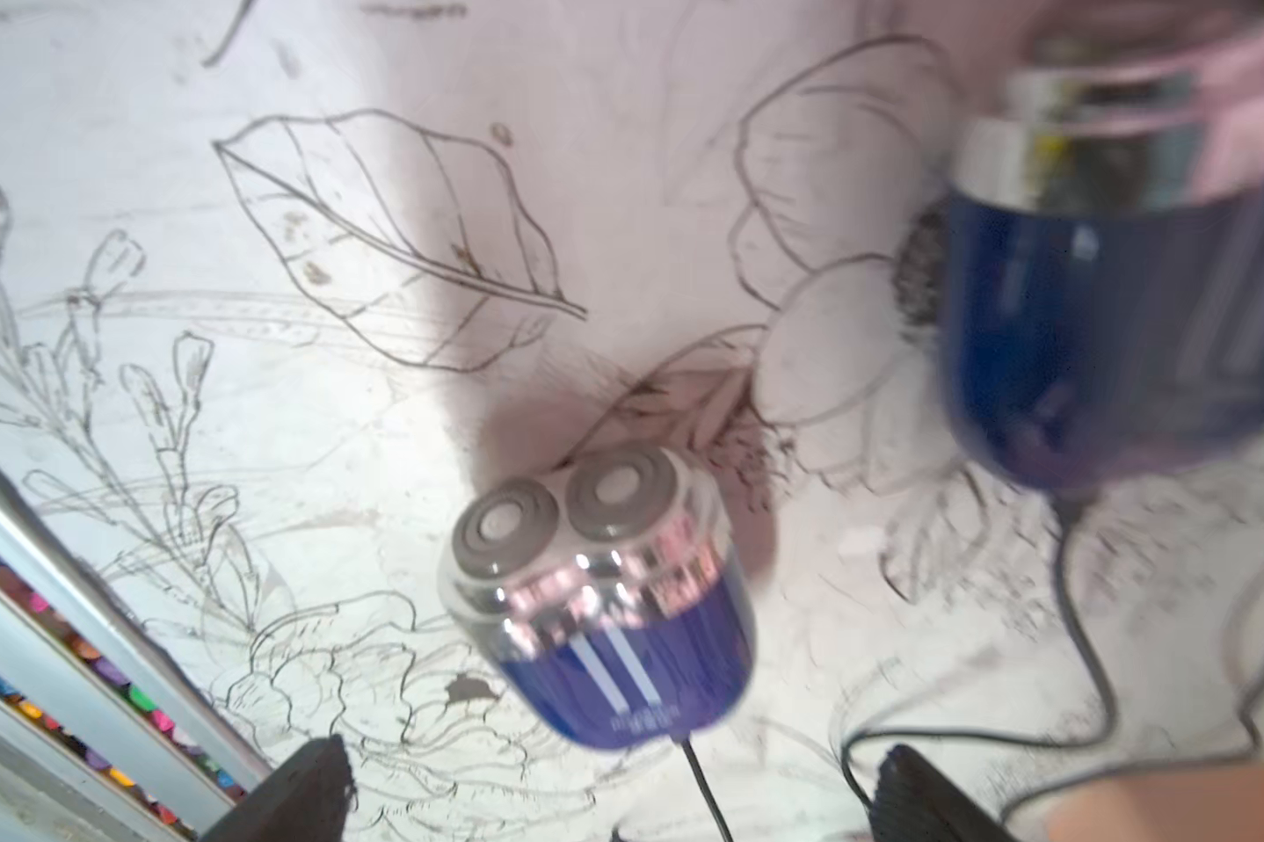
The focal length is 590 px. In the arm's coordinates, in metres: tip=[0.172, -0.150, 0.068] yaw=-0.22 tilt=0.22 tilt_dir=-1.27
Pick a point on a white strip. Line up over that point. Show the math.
White strip: at (584, 652)
Spot straight below the gripper: (601, 655)
Offset right in the picture ≈ -0.002 m
Offset up in the picture ≈ 0.002 m
Picture right, in the arm's axes = (cos(yaw), sin(yaw)) = (cos(-0.22), sin(-0.22)) = (0.976, -0.218)
Picture up, in the arm's axes = (-sin(yaw), cos(yaw)) = (0.218, 0.976)
Move = offset right × picture right + offset up × picture up = -0.002 × (0.976, -0.218) + 0.002 × (0.218, 0.976) = (-0.002, 0.002) m
New position = tip + move = (0.172, -0.150) + (-0.002, 0.002) = (0.170, -0.148) m
Distance to move = √((-0.002)² + 0.002²) = 0.003 m
Lined up before moving (within 0.02 m)? 0.003 < 0.02, so yes
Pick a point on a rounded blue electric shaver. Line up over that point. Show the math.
Rounded blue electric shaver: at (1194, 179)
Spot straight below the gripper: (601, 655)
Offset right in the picture ≈ 0.068 m
Offset up in the picture ≈ 0.080 m
Picture right, in the arm's axes = (cos(yaw), sin(yaw)) = (cos(-0.22), sin(-0.22)) = (0.976, -0.218)
Picture up, in the arm's axes = (-sin(yaw), cos(yaw)) = (0.218, 0.976)
Move = offset right × picture right + offset up × picture up = 0.068 × (0.976, -0.218) + 0.080 × (0.218, 0.976) = (0.084, 0.063) m
New position = tip + move = (0.172, -0.150) + (0.084, 0.063) = (0.256, -0.087) m
Distance to move = √(0.084² + 0.063²) = 0.105 m
Lined up before moving (within 0.02 m)? 0.105 ≥ 0.02, so no
